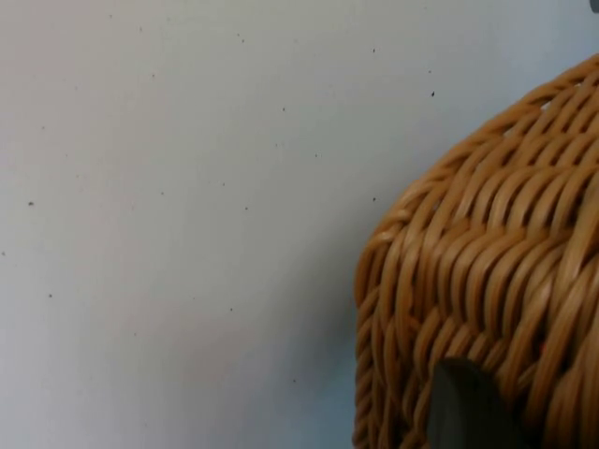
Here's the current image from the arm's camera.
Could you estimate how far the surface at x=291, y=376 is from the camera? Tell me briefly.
About 26.3 cm.
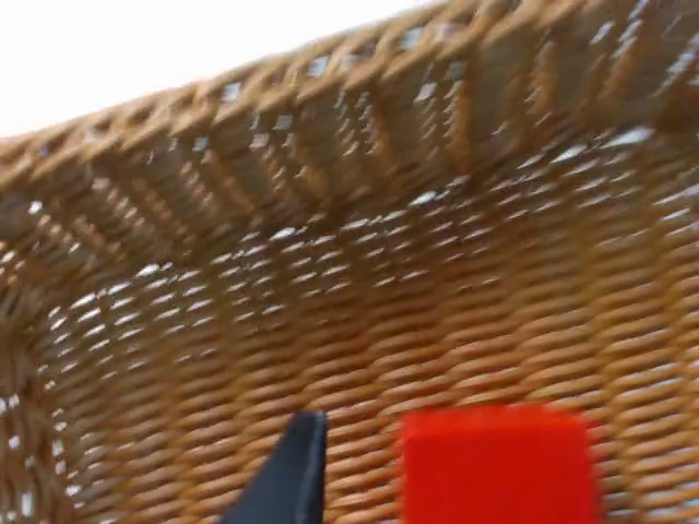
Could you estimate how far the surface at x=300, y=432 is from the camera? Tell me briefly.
About 10.5 cm.
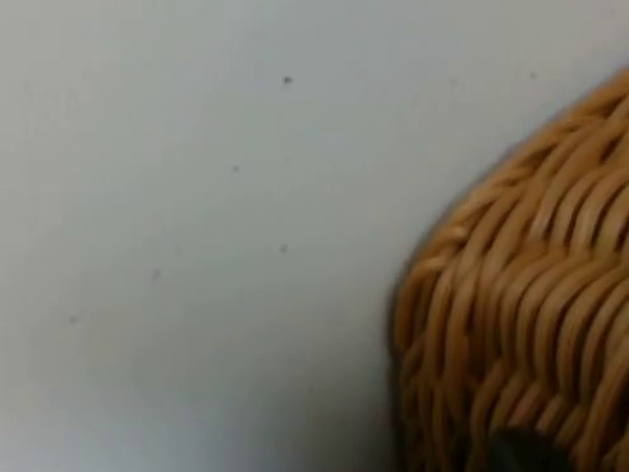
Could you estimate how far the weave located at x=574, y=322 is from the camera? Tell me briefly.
About 11.4 cm.
